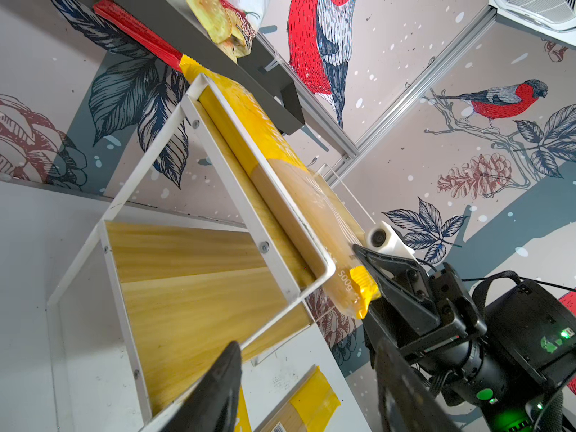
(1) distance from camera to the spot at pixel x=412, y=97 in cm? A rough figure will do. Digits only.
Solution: 74
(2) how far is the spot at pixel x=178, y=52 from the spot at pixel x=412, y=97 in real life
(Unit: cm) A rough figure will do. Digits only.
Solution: 71
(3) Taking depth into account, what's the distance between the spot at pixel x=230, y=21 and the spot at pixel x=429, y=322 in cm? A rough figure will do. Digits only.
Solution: 39
